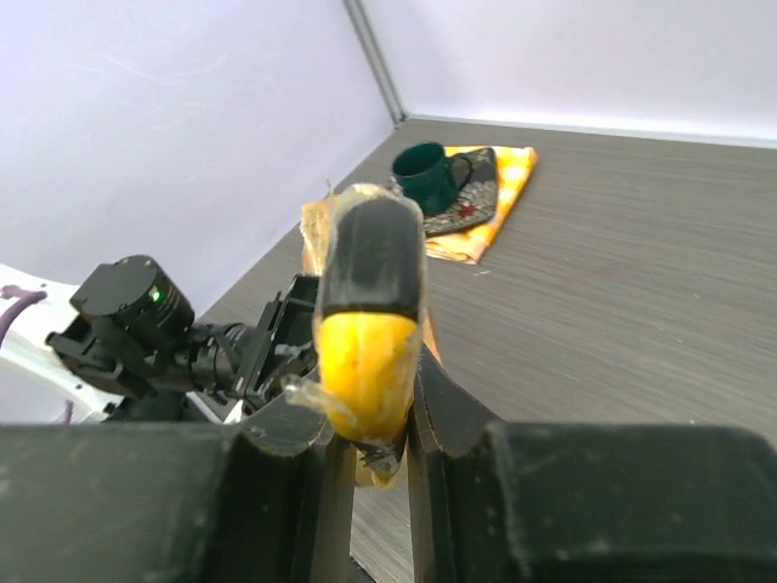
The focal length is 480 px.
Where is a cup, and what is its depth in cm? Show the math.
Pixel: (421, 169)
Opposite edges: (407, 149), (457, 196)
Apparent size = √((457 − 407)² + (196 − 149)²) = 69 px
Real size ≈ 10.7 cm
Distance from the camera = focal length × real size / apparent size = 480 × 10.7 / 69 = 74.4 cm
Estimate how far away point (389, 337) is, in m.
0.07
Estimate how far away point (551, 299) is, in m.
0.59
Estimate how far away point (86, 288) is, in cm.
33.2
